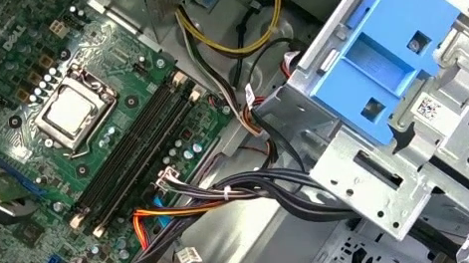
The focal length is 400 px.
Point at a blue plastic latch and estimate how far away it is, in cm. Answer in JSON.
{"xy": [400, 28], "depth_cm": 20.1}
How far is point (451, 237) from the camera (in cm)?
23.1
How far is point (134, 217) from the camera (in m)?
0.322
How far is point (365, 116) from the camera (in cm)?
20.3
